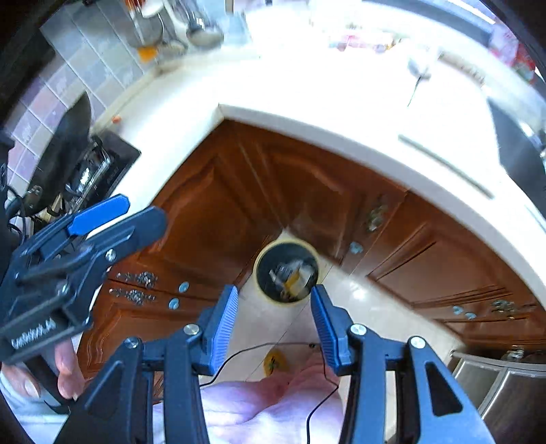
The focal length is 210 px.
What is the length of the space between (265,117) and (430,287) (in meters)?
0.561

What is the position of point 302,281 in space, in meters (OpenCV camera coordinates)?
(0.123, 0.192, 0.835)

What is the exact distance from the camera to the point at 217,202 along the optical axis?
0.508 meters

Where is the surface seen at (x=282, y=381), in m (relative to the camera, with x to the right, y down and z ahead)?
(0.034, 0.504, 0.594)

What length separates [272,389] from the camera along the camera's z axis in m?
0.508

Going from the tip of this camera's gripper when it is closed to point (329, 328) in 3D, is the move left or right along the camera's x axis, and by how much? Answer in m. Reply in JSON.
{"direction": "right", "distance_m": 0.024}

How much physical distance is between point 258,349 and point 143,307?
58.9 centimetres

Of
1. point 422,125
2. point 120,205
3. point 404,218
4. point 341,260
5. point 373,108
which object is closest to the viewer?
point 120,205

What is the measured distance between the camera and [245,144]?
436 millimetres

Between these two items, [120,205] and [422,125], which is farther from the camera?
[422,125]

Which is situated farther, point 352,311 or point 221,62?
point 352,311

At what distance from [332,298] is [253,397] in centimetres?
55.1

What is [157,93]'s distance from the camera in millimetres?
444

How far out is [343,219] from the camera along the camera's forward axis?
1.473 feet

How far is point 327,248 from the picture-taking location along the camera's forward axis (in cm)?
74.3

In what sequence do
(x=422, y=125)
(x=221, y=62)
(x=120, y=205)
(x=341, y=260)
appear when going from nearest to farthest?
1. (x=120, y=205)
2. (x=422, y=125)
3. (x=221, y=62)
4. (x=341, y=260)

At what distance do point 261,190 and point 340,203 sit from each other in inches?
12.24

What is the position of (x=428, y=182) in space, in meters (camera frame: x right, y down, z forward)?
(0.180, -0.060, 0.188)

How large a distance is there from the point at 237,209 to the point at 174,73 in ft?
1.713

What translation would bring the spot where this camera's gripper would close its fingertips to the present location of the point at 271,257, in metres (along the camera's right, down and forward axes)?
(-0.006, 0.050, 0.681)

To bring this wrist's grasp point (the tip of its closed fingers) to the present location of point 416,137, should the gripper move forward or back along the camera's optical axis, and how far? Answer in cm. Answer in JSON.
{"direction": "forward", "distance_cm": 6.4}

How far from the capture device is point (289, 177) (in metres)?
0.454

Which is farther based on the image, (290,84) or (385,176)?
(290,84)

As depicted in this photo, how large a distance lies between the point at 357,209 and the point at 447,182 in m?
0.196

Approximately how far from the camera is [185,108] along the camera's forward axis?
0.342 m

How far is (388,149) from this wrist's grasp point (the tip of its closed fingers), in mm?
208

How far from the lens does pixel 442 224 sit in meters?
0.230
